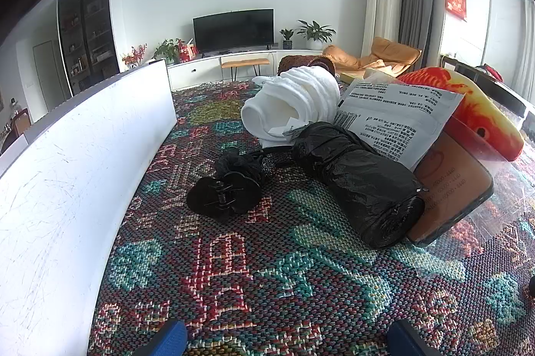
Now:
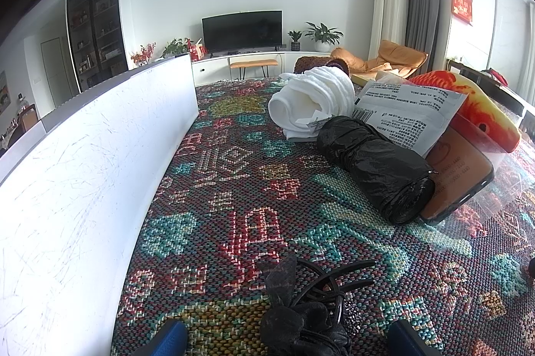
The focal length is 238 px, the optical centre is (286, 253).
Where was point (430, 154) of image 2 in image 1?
[419, 166]
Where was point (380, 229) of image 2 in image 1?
[360, 255]
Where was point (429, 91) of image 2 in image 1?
[420, 91]
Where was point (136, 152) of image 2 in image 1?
[99, 176]
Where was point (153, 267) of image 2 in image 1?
[119, 301]
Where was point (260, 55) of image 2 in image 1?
[252, 54]
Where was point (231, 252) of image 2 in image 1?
[193, 287]
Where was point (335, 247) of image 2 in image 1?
[305, 280]
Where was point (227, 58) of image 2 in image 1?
[218, 58]
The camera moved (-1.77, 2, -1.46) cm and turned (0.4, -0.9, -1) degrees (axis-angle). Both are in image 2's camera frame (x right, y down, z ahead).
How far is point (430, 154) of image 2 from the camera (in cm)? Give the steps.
Same point in image 1: (419, 166)
Lens distortion: too large to triangulate
Depth: about 15.7 cm
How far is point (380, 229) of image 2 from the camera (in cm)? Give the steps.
Same point in image 1: (360, 255)
Lens distortion: too large to triangulate
Depth: about 15.7 cm
